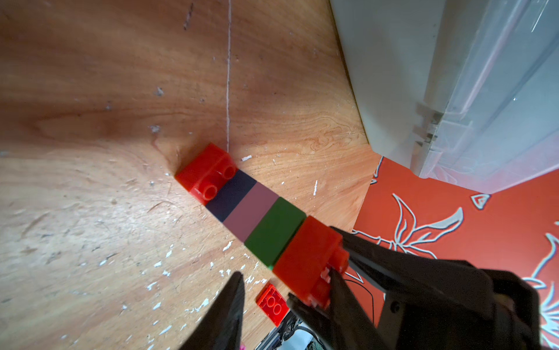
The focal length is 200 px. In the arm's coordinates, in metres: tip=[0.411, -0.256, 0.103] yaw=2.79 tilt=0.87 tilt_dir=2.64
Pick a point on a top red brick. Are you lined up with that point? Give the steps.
Top red brick: pixel (305, 257)
Going straight down, the gripper lands at: (277, 275)
Error right in the image ≈ 0.011 m
Error up in the image ≈ 0.010 m
Image right, in the arm's axes = (cos(yaw), sin(yaw)) = (cos(2.79), sin(2.79)) = (-0.939, 0.344)
Image up, in the arm's axes = (-sin(yaw), cos(yaw)) = (-0.344, -0.939)
Move = error right × image right + error up × image up = 0.011 × (-0.939, 0.344) + 0.010 × (-0.344, -0.939) = (-0.014, -0.006) m
Target = tip + move = (0.411, -0.256) + (-0.014, -0.006) = (0.397, -0.262) m
Distance to move = √((-0.014)² + (-0.006)²) = 0.015 m
Lined up (within 0.02 m)? 0.015 < 0.02, so yes
